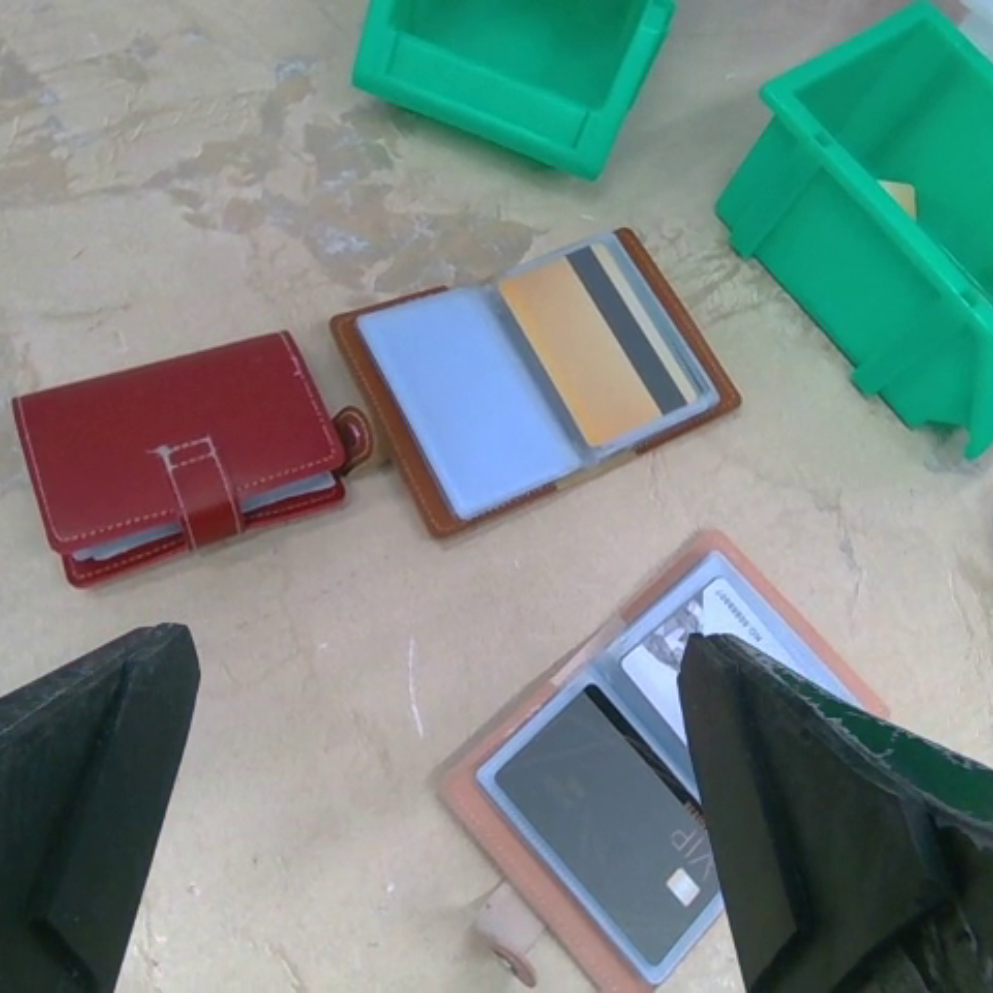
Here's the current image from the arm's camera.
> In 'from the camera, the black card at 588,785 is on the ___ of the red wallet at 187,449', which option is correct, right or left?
right
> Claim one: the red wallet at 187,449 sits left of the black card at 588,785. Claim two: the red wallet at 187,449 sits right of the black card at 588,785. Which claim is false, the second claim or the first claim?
the second claim
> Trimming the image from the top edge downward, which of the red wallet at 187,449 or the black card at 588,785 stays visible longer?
the black card
